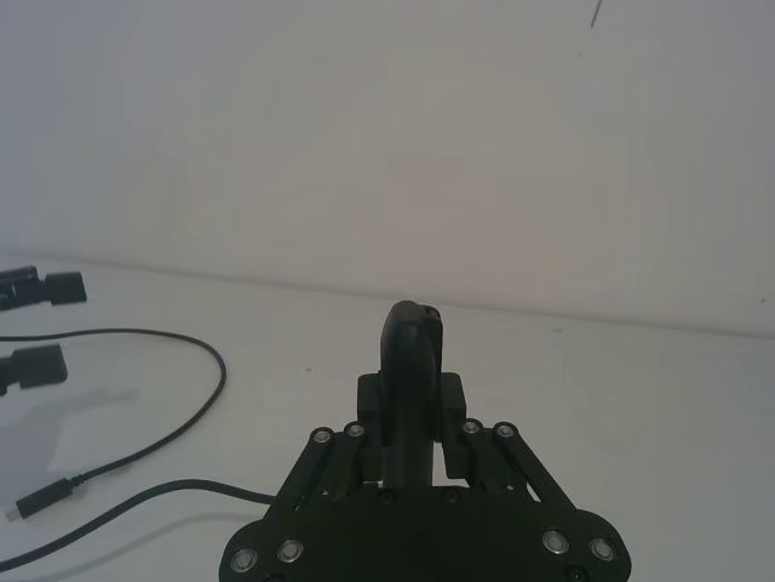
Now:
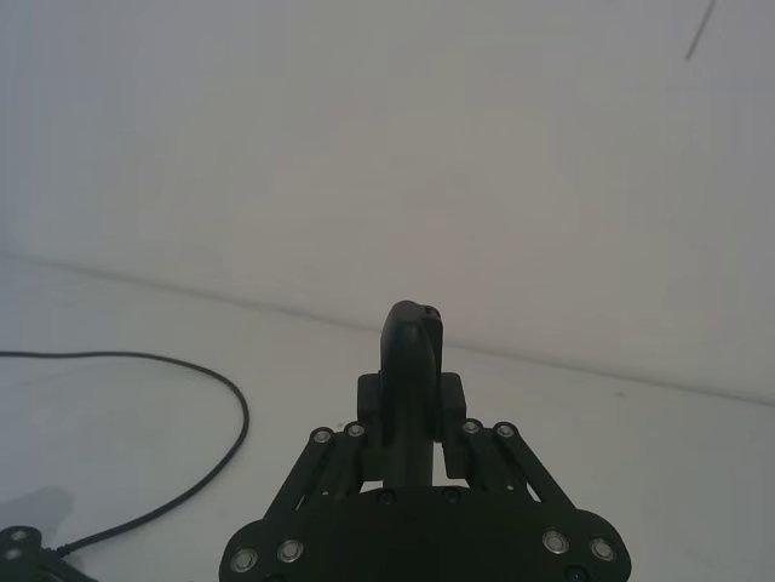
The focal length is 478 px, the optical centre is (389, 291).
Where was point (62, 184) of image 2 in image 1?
[30, 171]
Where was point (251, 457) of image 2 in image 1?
[229, 406]
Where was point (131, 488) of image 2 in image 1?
[119, 438]
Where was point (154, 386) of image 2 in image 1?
[134, 352]
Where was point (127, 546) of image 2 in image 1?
[119, 484]
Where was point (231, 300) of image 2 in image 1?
[205, 274]
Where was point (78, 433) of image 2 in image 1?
[65, 396]
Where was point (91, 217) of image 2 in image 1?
[61, 202]
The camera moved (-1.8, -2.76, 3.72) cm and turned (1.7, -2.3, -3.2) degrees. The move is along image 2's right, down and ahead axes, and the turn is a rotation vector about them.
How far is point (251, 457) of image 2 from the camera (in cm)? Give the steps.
Match in image 1: (229, 406)
Lens distortion: small
With the camera's turn undone = (229, 406) rotated by (-1.7, 2.3, 3.2) degrees = (242, 411)
Parallax in y = 411 - 457 = -46 px
Pixels from centre = 411 - 291 = 120 px
Depth = (focal length * move down - pixels from centre * move ahead) / parallax = (478 * (-2.76) - 120 * 3.72) / (-46) = (-1319.28 - 446.4) / (-46) = -1765.68 / (-46) = 38.4 cm
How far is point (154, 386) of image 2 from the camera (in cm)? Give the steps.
Match in image 1: (134, 352)
Lens distortion: small
With the camera's turn undone = (134, 352) rotated by (-1.7, 2.3, 3.2) degrees = (154, 351)
Parallax in y = 351 - 386 = -35 px
Pixels from centre = 351 - 291 = 60 px
Depth = (focal length * move down - pixels from centre * move ahead) / parallax = (478 * (-2.76) - 60 * 3.72) / (-35) = (-1319.28 - 223.2) / (-35) = -1542.48 / (-35) = 44.1 cm
